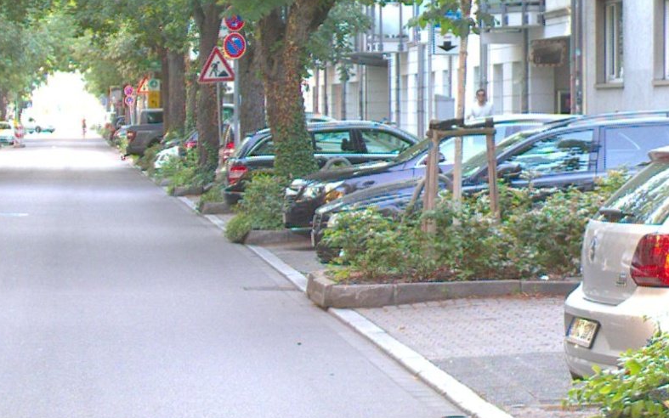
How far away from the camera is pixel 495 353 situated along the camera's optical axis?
19.2 m

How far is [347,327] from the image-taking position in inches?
857

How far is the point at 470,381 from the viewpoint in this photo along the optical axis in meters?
17.2

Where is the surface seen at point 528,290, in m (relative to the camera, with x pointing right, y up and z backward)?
(1.57, -0.66, -23.65)

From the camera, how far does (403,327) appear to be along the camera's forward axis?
70.6 feet

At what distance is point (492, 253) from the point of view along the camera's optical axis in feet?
79.3

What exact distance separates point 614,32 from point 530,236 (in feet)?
86.5

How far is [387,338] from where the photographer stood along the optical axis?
68.9ft

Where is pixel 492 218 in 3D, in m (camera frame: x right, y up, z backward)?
(1.31, -0.08, -24.06)

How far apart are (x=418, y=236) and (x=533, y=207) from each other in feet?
7.54

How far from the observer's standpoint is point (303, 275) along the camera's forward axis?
2878 cm

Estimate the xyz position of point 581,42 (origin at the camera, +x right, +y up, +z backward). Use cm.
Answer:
(471, 316, -5561)

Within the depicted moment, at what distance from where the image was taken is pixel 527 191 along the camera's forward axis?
85.2ft

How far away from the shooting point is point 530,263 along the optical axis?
79.9 ft
